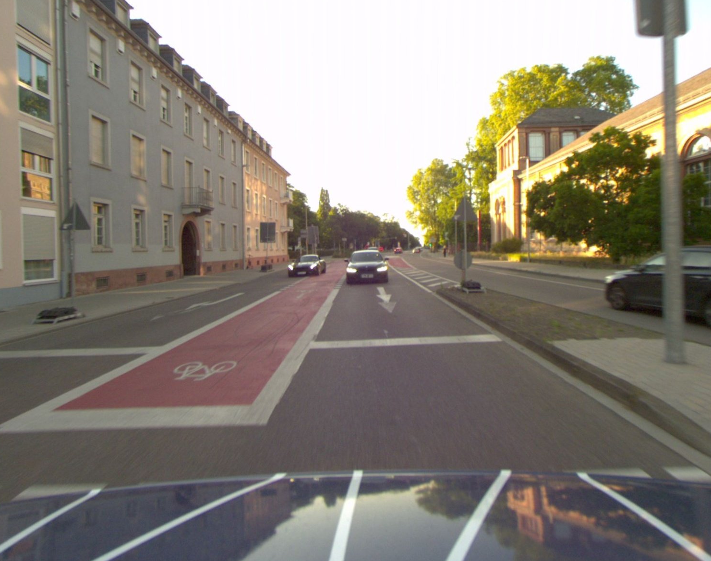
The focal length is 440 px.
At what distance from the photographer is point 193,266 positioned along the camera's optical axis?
27.6 metres

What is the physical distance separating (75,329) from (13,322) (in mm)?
2338

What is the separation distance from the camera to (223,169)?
3162 centimetres

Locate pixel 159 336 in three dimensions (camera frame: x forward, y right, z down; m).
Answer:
(9.26, -4.10, 1.15)

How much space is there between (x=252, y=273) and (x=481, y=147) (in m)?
59.2

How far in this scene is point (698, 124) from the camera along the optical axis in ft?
81.6

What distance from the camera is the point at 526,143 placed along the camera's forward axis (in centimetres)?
5290

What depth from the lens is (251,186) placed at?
39.0 m

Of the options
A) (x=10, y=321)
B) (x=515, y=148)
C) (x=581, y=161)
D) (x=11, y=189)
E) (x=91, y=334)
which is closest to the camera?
(x=91, y=334)

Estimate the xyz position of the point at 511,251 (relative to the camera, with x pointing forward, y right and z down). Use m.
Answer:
(45.78, 16.49, -3.06)

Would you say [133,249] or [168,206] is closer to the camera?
[133,249]

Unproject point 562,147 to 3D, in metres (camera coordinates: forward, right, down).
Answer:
(49.15, 23.86, -15.27)

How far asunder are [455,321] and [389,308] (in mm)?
2786

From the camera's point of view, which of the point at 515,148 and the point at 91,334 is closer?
the point at 91,334

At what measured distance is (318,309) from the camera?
1232 cm

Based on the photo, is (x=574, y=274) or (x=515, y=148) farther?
(x=515, y=148)

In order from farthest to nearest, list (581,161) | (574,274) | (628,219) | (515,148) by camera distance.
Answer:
(515,148), (581,161), (628,219), (574,274)

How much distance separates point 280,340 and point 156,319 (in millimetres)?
5215

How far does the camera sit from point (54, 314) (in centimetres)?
1272

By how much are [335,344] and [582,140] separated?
148 feet

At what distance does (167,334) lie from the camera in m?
9.45

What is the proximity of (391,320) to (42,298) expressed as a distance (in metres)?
11.9

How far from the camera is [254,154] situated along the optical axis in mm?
40041
